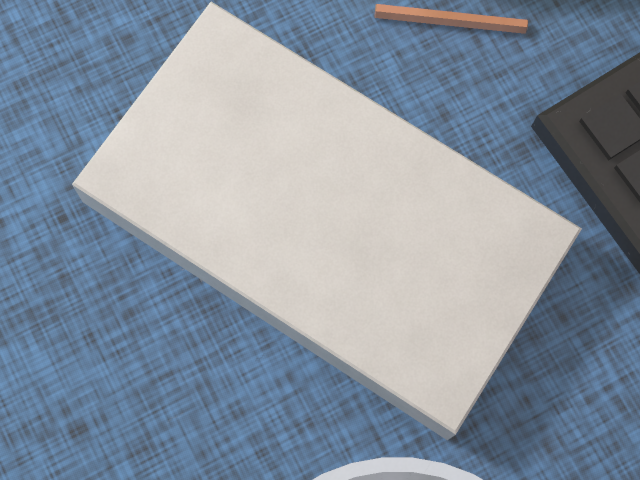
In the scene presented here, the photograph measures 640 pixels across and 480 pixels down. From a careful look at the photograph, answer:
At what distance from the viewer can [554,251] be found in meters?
0.34

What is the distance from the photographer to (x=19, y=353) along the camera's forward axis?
346 millimetres

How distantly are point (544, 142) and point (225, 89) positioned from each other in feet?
0.35

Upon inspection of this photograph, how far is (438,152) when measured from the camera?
346mm

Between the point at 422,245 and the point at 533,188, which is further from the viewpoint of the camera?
the point at 533,188

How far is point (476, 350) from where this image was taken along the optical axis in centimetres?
32.9

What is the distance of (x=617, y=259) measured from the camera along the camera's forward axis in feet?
1.18

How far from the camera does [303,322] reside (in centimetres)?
33.0

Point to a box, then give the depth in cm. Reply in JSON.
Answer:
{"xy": [328, 218], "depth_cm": 33.9}

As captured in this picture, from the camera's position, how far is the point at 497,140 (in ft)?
1.21

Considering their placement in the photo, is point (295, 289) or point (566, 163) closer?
point (295, 289)

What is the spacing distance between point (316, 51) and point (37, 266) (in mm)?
119

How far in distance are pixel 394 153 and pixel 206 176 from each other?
0.196ft

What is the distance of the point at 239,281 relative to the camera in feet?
1.09

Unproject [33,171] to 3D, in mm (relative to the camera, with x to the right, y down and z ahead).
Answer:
(-95, -23, 362)

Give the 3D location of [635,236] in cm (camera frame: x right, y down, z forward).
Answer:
(10.0, -0.1, 34.7)

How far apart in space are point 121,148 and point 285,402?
9.5 cm
